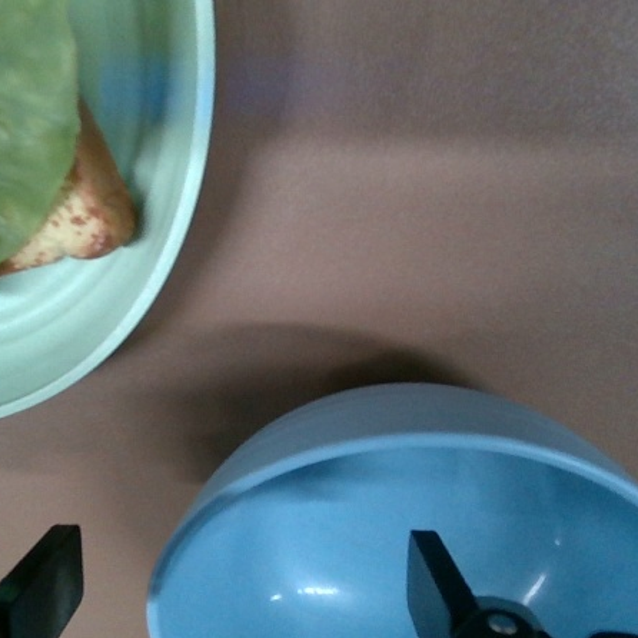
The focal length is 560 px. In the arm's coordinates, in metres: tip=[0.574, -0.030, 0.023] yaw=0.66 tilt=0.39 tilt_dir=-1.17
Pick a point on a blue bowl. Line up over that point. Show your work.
Blue bowl: pixel (278, 590)
Where the gripper would land: (248, 543)
Gap right in the picture ≈ 0.008 m
Gap up in the picture ≈ -0.021 m
Picture right, in the arm's axes = (cos(yaw), sin(yaw)) = (cos(0.66), sin(0.66)) = (0.790, 0.613)
Picture up, in the arm's axes = (-sin(yaw), cos(yaw)) = (-0.613, 0.790)
Move = gap right · picture right + gap up · picture up = 0.008 · (0.790, 0.613) + (-0.021) · (-0.613, 0.790) = (0.019, -0.012) m
Target = tip + move = (0.574, -0.030) + (0.019, -0.012) = (0.593, -0.042) m
Length of the move = √(0.019² + (-0.012)²) = 0.022 m
Lined up to begin with (within 0.02 m)? 0.022 ≥ 0.02, so no
